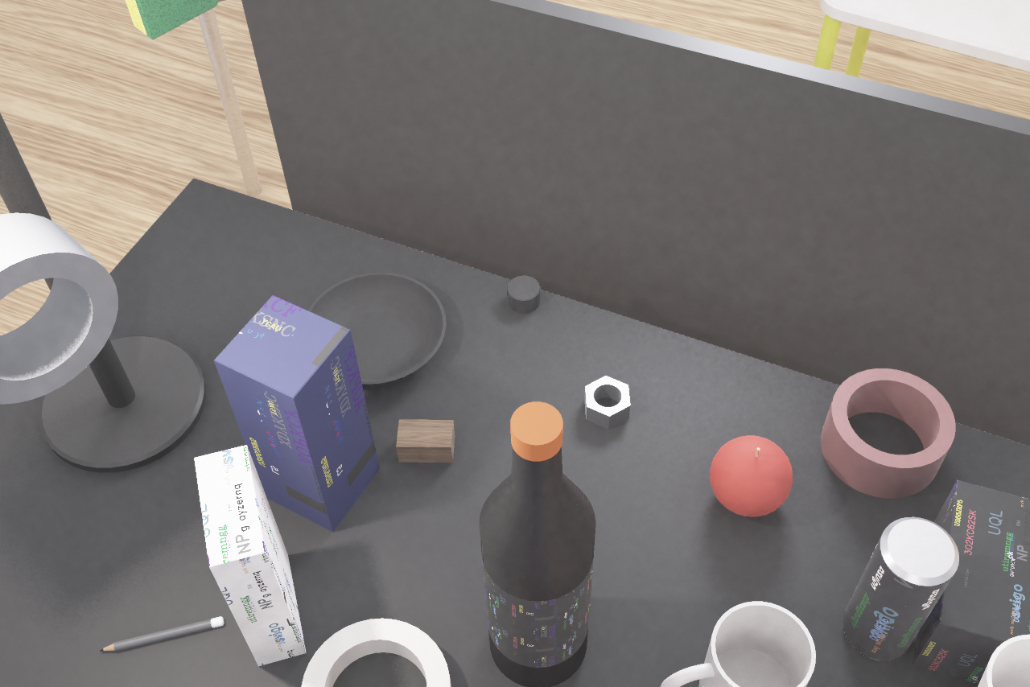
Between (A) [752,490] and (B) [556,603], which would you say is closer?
(B) [556,603]

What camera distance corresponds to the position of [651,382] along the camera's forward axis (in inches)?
40.79

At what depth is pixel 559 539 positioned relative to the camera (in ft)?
2.31

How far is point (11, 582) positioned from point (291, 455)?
267mm

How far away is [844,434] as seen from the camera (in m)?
0.94

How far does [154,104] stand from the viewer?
7.711ft

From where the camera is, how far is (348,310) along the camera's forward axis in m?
1.09

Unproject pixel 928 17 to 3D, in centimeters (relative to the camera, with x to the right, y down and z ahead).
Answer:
(63.1, -49.8, 173.2)

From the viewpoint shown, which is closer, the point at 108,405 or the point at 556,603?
the point at 556,603

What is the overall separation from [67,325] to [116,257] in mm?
1413

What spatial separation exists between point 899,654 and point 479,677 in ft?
1.05

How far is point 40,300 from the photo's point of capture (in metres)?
2.02

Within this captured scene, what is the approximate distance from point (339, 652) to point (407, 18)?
625 mm

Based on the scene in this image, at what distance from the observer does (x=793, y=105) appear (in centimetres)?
102.0

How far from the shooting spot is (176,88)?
2381 millimetres

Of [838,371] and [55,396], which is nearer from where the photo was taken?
[55,396]

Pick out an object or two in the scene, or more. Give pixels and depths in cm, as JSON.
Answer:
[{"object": "pen", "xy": [165, 635], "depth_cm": 88.6}, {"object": "box", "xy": [301, 410], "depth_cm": 81.3}]

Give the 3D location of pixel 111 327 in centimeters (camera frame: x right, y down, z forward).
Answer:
(-26.7, -1.1, 75.0)
